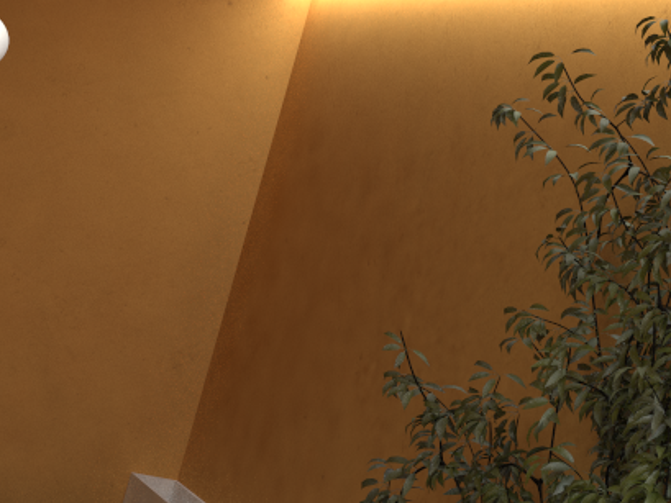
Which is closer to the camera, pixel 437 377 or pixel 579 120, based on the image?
pixel 579 120

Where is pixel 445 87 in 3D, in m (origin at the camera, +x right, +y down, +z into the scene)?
(0.45, -0.66, 5.93)

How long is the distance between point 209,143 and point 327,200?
2.83ft

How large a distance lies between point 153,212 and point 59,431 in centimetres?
116

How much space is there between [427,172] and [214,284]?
1.77 metres

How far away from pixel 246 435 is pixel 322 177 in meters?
1.25

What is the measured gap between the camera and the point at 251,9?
719cm

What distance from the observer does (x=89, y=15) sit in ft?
22.5

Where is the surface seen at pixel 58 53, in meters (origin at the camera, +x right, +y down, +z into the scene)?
(-1.28, -0.92, 6.80)

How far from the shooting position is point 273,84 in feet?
23.9

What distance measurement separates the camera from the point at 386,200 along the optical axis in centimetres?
614

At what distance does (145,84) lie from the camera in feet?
23.0

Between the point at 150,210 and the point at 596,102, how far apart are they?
277 centimetres

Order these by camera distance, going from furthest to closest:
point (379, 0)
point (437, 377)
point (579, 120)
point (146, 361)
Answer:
1. point (146, 361)
2. point (379, 0)
3. point (437, 377)
4. point (579, 120)

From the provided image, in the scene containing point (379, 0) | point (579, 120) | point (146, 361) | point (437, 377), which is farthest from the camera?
point (146, 361)

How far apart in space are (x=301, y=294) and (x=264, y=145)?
3.34 feet

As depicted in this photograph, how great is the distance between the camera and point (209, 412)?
7.19 meters

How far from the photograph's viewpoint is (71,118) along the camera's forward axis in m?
6.87

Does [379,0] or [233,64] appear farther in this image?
[233,64]

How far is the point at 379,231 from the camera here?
612 centimetres

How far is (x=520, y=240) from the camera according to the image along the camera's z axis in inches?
204

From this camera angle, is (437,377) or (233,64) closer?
(437,377)

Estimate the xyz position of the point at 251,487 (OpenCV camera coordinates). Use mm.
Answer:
(-380, 1074, 6582)
